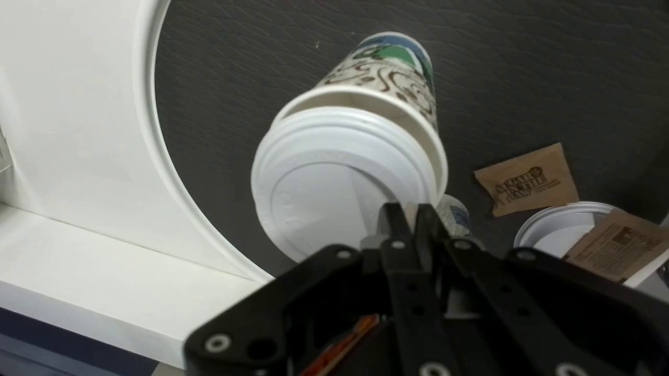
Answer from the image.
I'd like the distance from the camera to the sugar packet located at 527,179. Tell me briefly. Roughly 278 millimeters.
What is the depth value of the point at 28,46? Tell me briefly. Maybe 357 millimeters.
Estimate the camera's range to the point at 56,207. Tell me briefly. Somewhere near 511 millimeters.
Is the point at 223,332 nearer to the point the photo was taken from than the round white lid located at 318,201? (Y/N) Y.
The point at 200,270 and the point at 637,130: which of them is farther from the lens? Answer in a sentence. I'd go with the point at 200,270.
